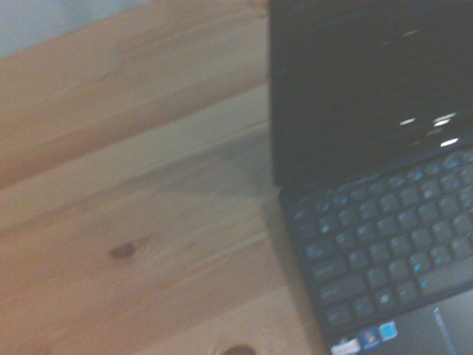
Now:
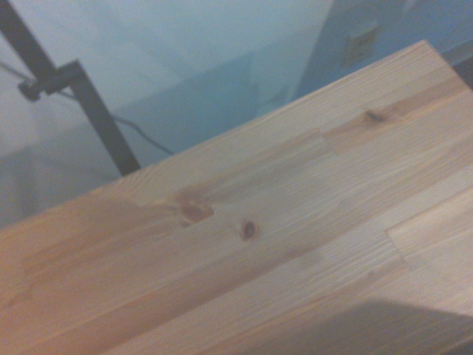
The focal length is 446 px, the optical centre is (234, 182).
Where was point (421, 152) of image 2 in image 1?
out of view
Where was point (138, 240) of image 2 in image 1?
[207, 34]
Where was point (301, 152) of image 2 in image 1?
out of view
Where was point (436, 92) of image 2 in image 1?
out of view
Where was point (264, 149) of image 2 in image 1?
out of view
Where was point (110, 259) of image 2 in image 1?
[181, 47]
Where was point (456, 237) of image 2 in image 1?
out of view
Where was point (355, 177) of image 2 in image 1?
out of view
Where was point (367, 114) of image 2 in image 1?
out of view
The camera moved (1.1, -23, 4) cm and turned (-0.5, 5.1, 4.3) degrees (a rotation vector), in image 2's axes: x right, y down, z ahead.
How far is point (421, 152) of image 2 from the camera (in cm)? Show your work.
In image 1: out of view, so can't triangulate
Depth by eye ≈ 49.2 cm
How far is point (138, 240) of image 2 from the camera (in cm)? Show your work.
In image 1: (207, 34)
Lens distortion: small
Corrected for the turn = (207, 34) rotated by (0.5, -5.1, -4.3) degrees = (155, 32)
Shift in y = 32 - 240 = -208 px
Pixels from centre = 32 - 182 = -150 px
Depth = (focal length · move down - pixels from centre · move ahead) / shift = (446 · (-23) - (-150) · 4) / (-208) = (-10258 - (-600)) / (-208) = -9658 / (-208) = 46.4 cm
